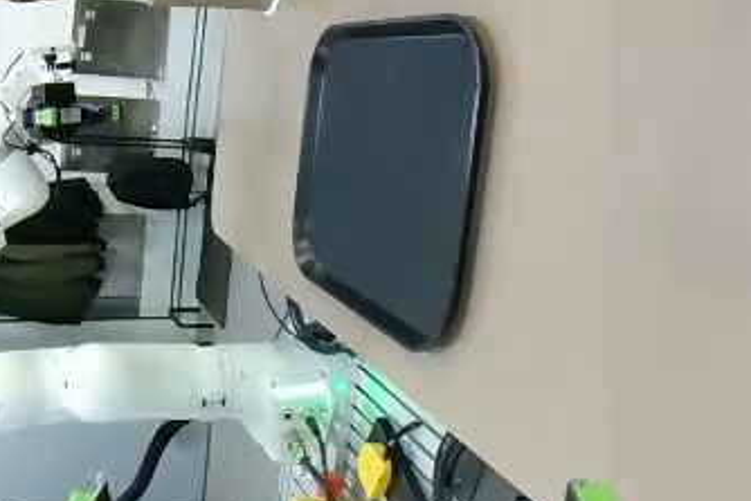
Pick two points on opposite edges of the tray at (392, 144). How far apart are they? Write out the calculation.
Actual span ≈ 26.3 cm
Edges: (372, 322), (406, 18)
Span in pixels = √((406 − 372)² + (322 − 18)²) = 306 px
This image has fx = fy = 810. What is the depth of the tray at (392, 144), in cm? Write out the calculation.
Distance = focal length × actual span / span in pixels = 810 × 26.3 / 306 = 69.6 cm
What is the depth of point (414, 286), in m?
0.662
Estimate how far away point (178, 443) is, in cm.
454.7
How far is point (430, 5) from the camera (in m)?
0.640
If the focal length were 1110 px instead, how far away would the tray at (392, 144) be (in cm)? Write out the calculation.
Distance = focal length × actual span / span in pixels = 1110 × 26.3 / 306 = 95.4 cm
